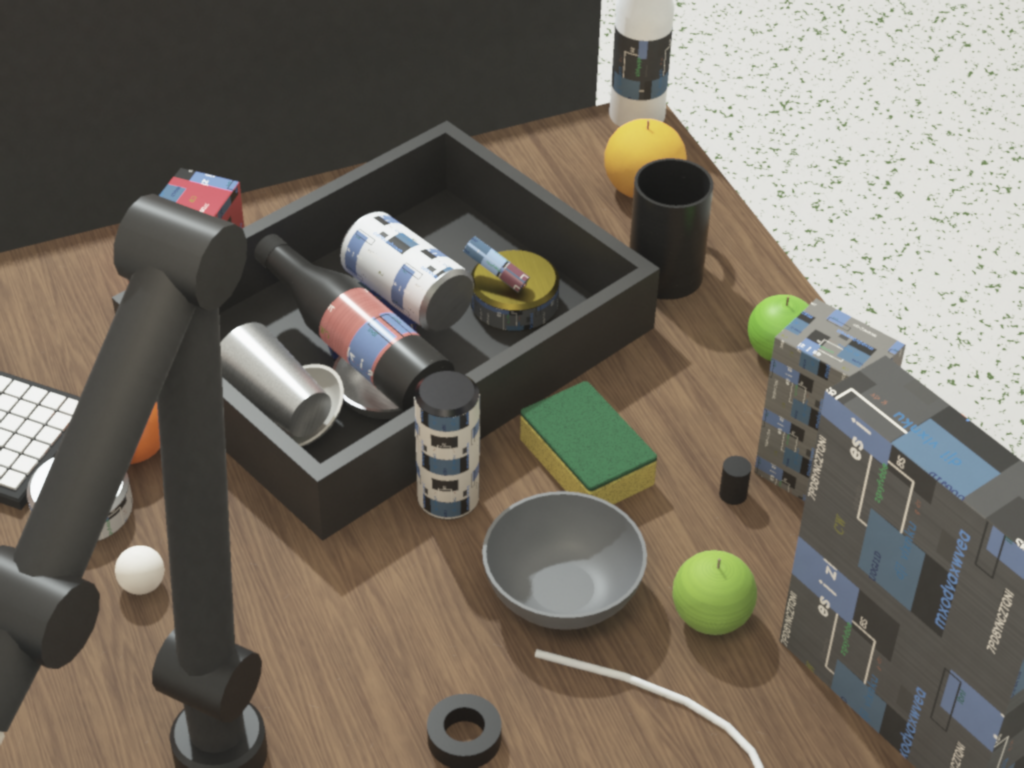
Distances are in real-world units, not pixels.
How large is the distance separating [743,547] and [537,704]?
241 millimetres

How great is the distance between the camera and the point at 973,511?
1.255 metres

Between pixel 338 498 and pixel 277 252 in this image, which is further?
pixel 277 252

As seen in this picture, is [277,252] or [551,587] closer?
[551,587]

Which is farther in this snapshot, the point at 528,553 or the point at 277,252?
the point at 277,252

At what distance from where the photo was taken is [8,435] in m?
1.663

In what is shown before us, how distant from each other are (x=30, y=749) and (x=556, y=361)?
22.43 inches

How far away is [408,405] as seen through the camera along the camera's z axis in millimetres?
1639

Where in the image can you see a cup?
(273, 380)

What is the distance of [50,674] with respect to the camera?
1.501 meters

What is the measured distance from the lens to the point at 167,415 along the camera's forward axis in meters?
1.195

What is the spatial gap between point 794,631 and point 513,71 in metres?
0.910

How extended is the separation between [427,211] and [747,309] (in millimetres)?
341

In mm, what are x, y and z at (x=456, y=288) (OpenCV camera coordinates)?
(-50, -87, 1718)

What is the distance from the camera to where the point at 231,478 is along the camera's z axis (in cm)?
165.3

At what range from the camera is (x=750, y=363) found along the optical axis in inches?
69.48

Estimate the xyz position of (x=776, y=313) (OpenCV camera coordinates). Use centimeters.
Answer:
(24.2, -6.4, 172.9)

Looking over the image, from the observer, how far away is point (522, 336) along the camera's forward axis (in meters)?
1.782

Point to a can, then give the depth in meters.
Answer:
(407, 271), 1.713 meters
